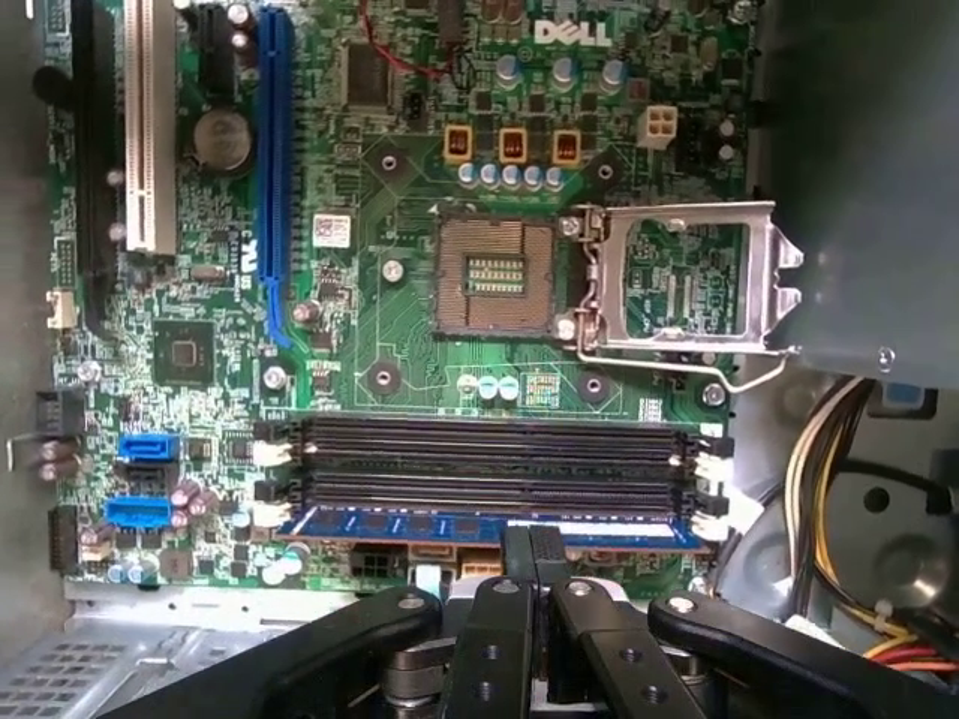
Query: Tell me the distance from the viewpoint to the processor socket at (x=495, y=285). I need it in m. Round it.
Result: 0.21m
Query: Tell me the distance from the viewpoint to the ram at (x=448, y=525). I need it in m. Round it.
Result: 0.20m
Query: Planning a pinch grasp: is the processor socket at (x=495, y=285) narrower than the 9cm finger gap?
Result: Yep
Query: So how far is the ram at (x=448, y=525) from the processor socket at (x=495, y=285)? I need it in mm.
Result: 84mm
